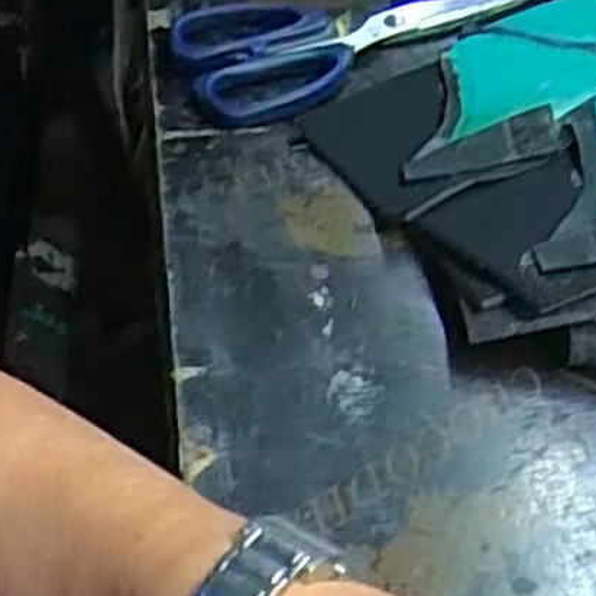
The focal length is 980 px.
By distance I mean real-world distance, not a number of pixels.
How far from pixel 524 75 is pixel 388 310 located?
5.14 inches

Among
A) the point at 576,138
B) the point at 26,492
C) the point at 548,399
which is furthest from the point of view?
the point at 576,138

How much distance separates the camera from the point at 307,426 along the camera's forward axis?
1.145 feet

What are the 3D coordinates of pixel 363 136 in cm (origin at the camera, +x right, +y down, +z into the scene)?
(2.8, -6.9, 43.2)

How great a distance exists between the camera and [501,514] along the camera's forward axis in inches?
13.04

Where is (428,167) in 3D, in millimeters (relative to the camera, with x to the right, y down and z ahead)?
(54, -54, 419)

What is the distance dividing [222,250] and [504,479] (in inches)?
5.62

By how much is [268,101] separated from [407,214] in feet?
0.293

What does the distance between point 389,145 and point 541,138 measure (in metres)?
0.062

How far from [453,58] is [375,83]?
3.9cm

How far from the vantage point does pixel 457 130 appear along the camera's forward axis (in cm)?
43.0

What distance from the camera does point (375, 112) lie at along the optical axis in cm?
44.2

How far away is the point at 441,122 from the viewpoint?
17.11 inches

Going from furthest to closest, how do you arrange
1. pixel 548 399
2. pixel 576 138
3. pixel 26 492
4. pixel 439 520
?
pixel 576 138 → pixel 548 399 → pixel 439 520 → pixel 26 492

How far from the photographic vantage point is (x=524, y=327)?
357 millimetres

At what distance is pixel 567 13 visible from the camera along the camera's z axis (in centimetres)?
47.9

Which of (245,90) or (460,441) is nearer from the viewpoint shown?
(460,441)

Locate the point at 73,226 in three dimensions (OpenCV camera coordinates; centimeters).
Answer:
(-29.1, -9.3, 126.3)

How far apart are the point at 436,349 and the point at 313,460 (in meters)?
0.069

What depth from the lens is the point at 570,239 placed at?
0.369 m

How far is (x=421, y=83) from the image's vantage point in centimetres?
45.1

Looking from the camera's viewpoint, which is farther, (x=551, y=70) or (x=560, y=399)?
(x=551, y=70)
